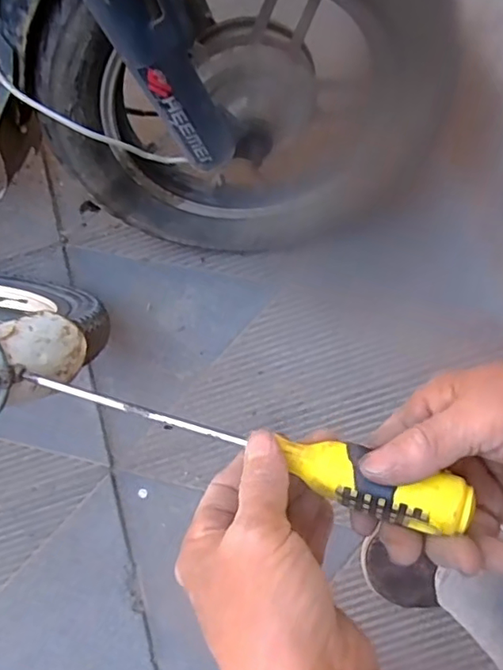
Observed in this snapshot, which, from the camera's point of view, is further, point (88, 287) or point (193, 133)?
point (88, 287)

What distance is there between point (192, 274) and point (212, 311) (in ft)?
0.179

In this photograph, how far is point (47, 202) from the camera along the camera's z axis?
73.0 centimetres

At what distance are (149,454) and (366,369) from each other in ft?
0.852

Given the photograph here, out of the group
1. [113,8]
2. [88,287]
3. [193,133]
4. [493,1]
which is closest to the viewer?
[113,8]

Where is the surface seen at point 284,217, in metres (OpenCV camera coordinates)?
(0.038, -0.132, 0.645)

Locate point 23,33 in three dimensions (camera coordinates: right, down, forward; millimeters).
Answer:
(-163, -215, 415)

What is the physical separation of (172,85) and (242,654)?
368 mm

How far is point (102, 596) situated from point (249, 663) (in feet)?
1.423

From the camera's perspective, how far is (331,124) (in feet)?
1.829

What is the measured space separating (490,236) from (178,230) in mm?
340

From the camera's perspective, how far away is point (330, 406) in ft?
2.043

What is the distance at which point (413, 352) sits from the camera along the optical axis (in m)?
0.638

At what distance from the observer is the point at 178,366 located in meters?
0.648

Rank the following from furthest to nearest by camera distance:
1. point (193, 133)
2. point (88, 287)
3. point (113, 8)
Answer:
1. point (88, 287)
2. point (193, 133)
3. point (113, 8)

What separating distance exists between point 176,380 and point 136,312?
9.8 centimetres

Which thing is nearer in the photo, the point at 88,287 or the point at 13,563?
the point at 13,563

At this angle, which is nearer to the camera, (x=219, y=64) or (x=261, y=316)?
(x=219, y=64)

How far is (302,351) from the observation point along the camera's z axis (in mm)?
649

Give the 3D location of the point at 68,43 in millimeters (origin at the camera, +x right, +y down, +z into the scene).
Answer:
(-134, -214, 427)

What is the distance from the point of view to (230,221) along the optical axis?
0.642 meters

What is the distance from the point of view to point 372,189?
2.001ft

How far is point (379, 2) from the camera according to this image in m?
0.447
